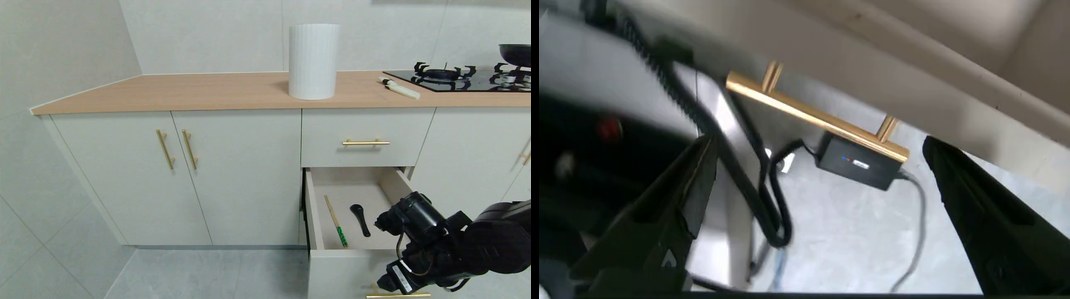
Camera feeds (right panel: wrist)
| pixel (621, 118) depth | 37.4 centimetres |
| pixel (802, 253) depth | 76.8 centimetres |
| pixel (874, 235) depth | 76.9 centimetres |
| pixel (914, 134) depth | 66.5 centimetres |
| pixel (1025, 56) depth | 24.6 centimetres |
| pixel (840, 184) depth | 68.2 centimetres |
